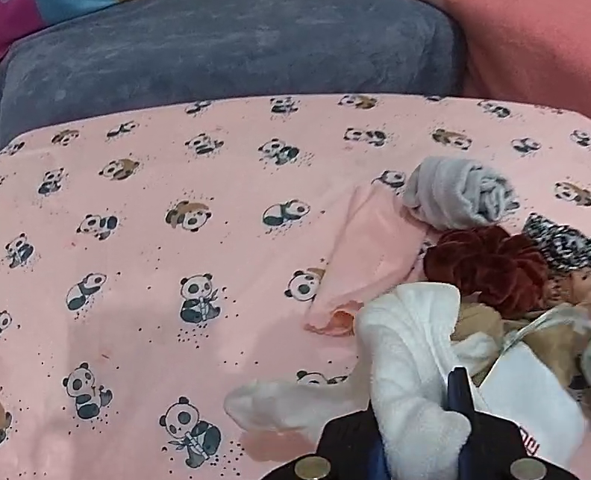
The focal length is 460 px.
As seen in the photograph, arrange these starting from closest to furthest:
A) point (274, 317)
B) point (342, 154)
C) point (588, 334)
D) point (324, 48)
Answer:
1. point (588, 334)
2. point (274, 317)
3. point (342, 154)
4. point (324, 48)

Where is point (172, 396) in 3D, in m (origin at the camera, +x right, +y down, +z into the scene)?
(-0.069, 0.079, 0.228)

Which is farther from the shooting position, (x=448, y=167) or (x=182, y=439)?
(x=448, y=167)

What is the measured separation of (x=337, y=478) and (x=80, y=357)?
22.3 cm

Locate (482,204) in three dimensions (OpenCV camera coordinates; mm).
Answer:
(111, -22, 260)

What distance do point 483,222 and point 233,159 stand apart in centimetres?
20.1

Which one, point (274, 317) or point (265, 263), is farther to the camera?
point (265, 263)

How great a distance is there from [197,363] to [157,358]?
0.99 inches

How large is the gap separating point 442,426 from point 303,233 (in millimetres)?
225

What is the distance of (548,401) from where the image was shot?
16.9cm

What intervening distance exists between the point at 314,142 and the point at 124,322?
20.4cm

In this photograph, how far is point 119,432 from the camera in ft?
0.707

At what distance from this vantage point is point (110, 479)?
0.649 ft

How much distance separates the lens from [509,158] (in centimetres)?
35.4

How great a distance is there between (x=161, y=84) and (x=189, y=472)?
17.36 inches

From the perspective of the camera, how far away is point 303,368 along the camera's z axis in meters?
0.235

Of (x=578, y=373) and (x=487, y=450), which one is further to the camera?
(x=578, y=373)

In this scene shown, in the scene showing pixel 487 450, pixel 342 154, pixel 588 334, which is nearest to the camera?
pixel 487 450

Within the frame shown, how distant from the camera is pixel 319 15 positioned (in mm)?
664

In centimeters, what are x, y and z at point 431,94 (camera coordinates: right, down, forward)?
(22.1, -25.1, 73.0)

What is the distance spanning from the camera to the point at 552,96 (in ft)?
1.725

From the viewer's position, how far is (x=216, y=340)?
0.822ft

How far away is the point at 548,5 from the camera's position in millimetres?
579
